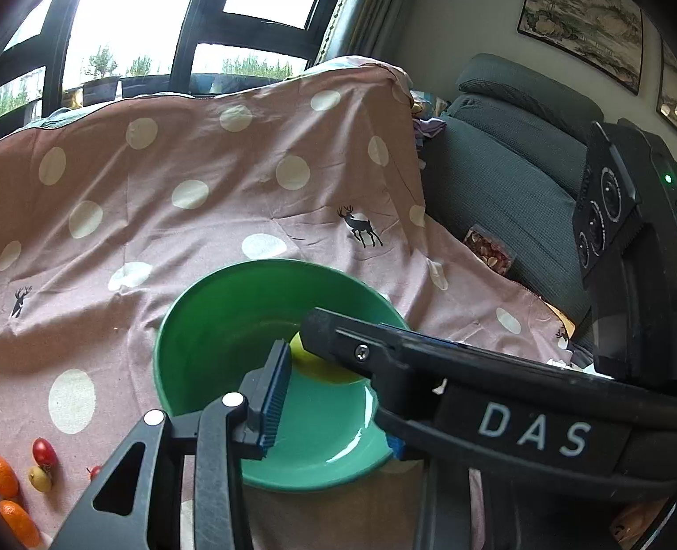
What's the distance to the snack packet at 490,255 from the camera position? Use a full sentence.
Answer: The distance between the camera and the snack packet at 490,255 comes out to 20.7 in.
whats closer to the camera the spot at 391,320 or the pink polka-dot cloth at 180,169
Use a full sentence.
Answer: Looking at the spot at 391,320 and the pink polka-dot cloth at 180,169, the camera sits closer to the spot at 391,320.
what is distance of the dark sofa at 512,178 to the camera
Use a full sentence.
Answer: The z-distance from the camera to the dark sofa at 512,178 is 23.0 in.
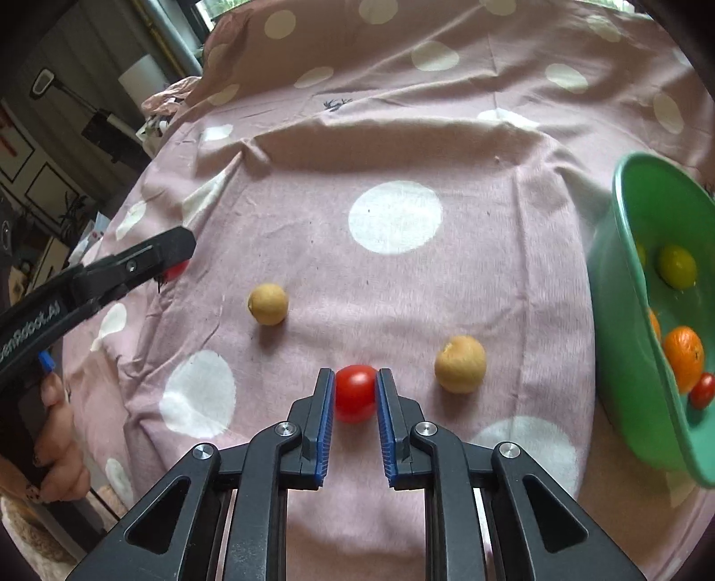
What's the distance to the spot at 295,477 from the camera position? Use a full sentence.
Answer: The distance between the camera and the spot at 295,477 comes out to 2.6 in.
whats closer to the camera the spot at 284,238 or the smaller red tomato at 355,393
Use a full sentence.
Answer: Looking at the spot at 284,238 and the smaller red tomato at 355,393, the camera sits closer to the smaller red tomato at 355,393.
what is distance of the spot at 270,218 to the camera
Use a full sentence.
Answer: The z-distance from the camera to the spot at 270,218 is 8.6 in.
